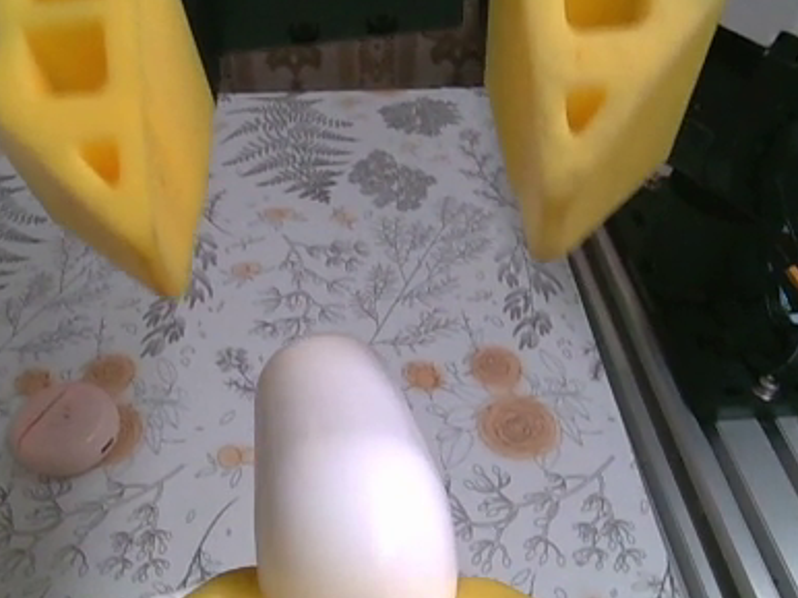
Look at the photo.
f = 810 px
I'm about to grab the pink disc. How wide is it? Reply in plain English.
4.9 centimeters, roughly.
